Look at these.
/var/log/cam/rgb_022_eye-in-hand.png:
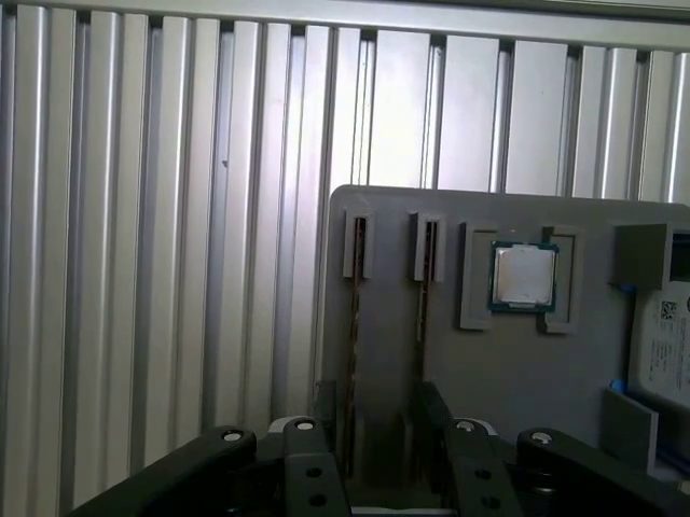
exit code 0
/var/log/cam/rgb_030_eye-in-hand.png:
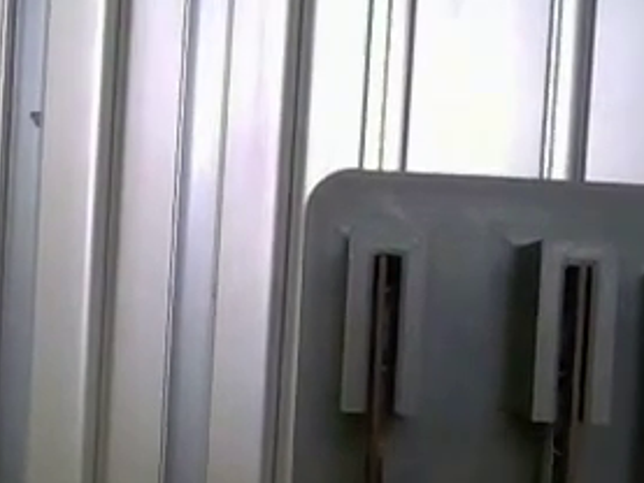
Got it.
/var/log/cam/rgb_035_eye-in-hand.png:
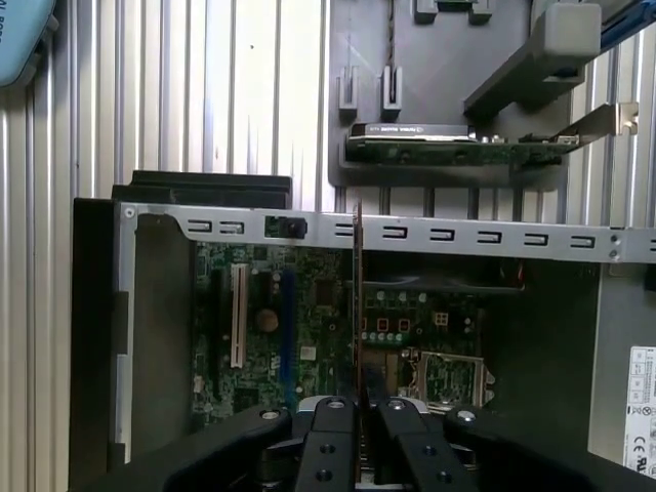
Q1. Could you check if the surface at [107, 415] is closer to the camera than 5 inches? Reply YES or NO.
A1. NO

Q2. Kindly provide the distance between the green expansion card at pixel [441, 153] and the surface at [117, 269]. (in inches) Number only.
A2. 8.9

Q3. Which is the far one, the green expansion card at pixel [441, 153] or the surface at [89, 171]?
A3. surface at [89, 171]

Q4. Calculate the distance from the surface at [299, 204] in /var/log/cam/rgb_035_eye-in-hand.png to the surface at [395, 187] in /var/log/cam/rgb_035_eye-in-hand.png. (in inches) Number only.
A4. 3.3

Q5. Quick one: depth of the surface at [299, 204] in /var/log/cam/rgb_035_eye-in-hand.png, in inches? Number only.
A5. 14.0

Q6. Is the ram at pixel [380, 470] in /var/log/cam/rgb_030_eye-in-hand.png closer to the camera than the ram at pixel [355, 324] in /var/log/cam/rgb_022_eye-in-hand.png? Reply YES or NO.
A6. YES

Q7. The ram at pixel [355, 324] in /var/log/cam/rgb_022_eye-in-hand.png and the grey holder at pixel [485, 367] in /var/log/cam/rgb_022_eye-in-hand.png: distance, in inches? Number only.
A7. 3.1

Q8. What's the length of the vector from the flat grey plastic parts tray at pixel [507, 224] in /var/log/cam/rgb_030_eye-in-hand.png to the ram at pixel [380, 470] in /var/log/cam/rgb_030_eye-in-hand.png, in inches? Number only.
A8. 2.3

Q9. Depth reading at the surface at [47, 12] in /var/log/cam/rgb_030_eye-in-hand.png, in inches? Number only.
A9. 8.2

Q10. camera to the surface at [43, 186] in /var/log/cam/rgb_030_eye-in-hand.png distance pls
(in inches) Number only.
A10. 8.0

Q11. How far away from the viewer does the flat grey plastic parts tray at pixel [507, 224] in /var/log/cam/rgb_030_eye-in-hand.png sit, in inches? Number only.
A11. 7.7

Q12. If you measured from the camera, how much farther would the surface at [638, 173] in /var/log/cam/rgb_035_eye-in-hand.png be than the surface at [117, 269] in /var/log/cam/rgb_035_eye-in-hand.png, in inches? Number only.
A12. 6.3

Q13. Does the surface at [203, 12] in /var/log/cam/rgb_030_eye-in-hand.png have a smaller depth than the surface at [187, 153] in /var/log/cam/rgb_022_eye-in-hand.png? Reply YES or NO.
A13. YES

